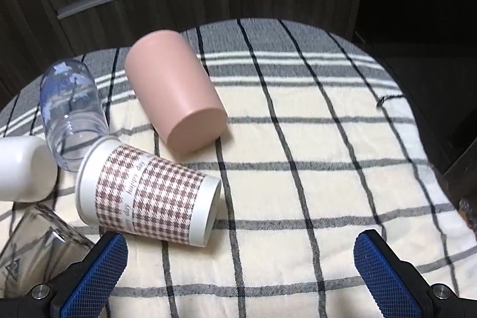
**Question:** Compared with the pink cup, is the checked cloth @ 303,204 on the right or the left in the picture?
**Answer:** Right

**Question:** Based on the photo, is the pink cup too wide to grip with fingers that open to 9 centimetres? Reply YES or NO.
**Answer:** NO

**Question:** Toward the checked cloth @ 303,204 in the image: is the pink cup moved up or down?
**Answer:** Down

